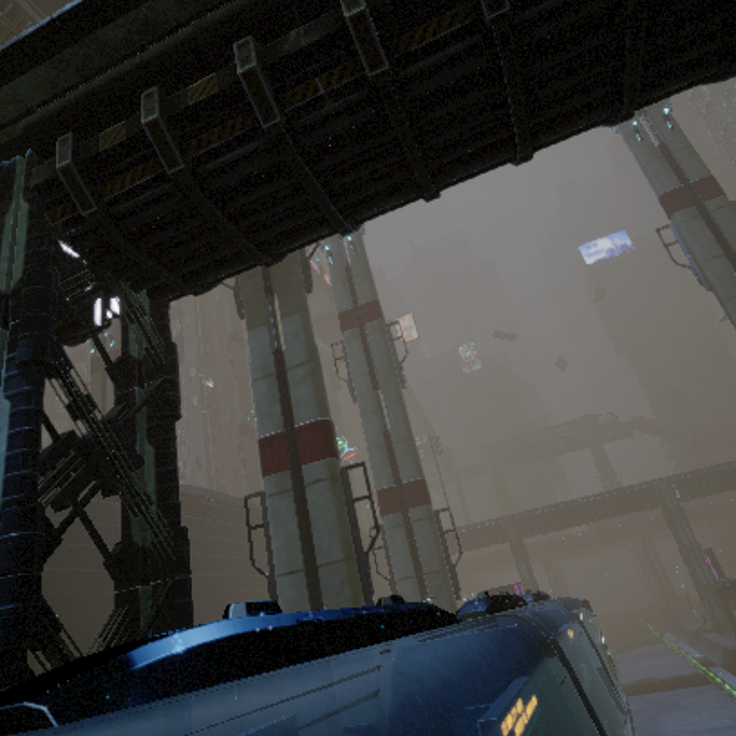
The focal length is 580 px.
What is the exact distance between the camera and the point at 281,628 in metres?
3.30

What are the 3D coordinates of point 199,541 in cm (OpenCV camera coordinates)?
(-909, 911, 3098)

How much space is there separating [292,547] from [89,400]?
9.00 m

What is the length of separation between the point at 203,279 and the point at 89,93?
3010 mm

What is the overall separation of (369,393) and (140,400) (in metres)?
19.3

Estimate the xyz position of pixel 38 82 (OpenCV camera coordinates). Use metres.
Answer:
(-4.45, -3.85, 7.16)

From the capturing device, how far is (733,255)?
78.5ft

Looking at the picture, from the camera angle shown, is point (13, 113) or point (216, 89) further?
point (13, 113)

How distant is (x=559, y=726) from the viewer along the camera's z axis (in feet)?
24.7

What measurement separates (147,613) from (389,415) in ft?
62.9

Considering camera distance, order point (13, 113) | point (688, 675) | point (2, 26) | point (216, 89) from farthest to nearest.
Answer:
point (688, 675)
point (2, 26)
point (13, 113)
point (216, 89)

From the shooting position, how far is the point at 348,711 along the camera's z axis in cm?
1353

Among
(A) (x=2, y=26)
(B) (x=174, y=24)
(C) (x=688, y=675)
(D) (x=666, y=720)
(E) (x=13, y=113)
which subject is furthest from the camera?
(C) (x=688, y=675)

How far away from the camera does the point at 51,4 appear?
2222cm

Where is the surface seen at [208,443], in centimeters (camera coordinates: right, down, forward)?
(-1501, 688, 5337)

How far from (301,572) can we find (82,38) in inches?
489

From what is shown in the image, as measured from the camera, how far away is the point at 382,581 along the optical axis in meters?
57.0

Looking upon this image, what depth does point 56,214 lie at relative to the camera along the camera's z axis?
716 centimetres

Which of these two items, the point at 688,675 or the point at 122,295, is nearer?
the point at 122,295

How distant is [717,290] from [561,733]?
21457 millimetres

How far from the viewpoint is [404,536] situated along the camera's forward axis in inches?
978

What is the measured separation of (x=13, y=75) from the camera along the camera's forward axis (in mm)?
6963

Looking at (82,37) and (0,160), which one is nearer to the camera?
(82,37)
